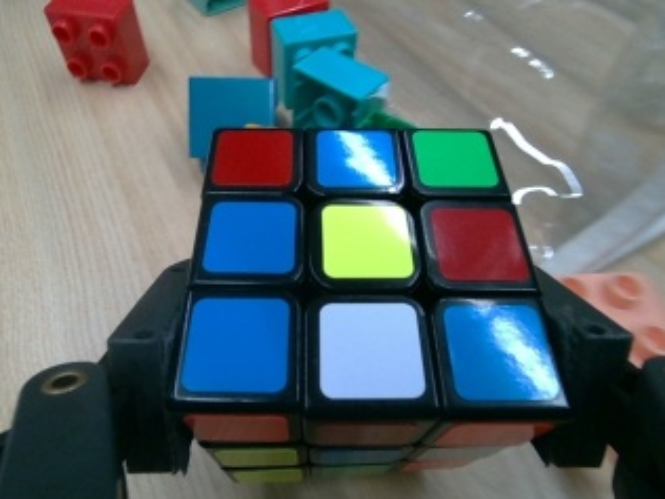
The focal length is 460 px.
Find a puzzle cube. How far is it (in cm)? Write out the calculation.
Position in the image: (369, 266)
Edge pixels: (188, 305), (539, 305)
Size in the image = 539 − 188 = 351 px
True size ≈ 5.1 cm
Depth = focal length × true size / size in the image = 460 × 5.1 / 351 = 6.7 cm
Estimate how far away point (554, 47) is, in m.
0.241
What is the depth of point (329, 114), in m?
0.176
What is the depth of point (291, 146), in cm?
8.3
